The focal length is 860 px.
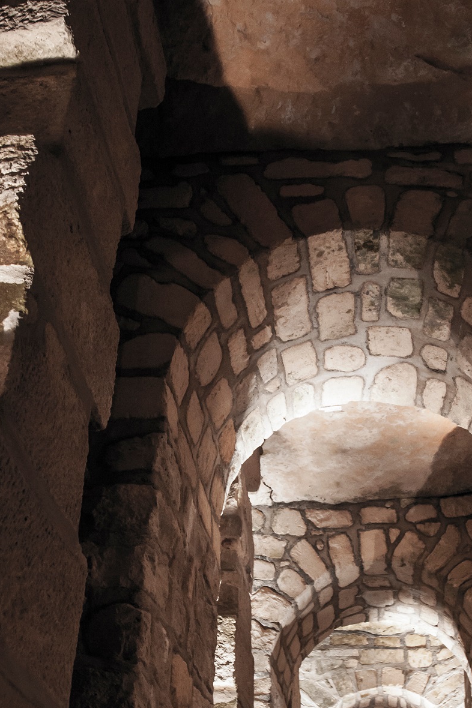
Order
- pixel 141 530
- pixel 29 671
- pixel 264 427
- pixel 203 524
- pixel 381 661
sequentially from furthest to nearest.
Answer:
pixel 381 661 → pixel 264 427 → pixel 203 524 → pixel 141 530 → pixel 29 671

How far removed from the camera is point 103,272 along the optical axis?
2279 millimetres

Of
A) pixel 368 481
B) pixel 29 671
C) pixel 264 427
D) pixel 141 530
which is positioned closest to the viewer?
pixel 29 671

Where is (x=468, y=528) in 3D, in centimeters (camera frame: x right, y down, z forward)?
(164, 124, 591)

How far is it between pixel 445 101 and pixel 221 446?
1683mm

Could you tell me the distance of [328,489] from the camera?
6.11m

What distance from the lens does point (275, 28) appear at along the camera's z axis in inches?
126

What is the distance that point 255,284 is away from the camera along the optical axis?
3.49 meters

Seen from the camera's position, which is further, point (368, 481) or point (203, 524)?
point (368, 481)

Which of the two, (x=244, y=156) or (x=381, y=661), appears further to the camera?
(x=381, y=661)

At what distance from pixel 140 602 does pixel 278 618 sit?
11.7 ft

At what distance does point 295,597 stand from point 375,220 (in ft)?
11.0

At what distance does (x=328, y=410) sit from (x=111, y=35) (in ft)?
10.4

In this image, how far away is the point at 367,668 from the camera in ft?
28.0

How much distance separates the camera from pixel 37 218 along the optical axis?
6.20ft

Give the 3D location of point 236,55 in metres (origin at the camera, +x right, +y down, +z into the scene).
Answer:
(0.01, -1.09, 3.30)

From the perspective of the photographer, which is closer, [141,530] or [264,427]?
[141,530]

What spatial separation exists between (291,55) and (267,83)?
0.53ft

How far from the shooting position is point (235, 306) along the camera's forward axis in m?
3.47

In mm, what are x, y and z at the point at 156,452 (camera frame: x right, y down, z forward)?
(-262, 330, 2853)

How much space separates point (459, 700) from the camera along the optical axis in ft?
27.2

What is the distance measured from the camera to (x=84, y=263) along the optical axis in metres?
2.14

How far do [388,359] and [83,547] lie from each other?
75.8 inches
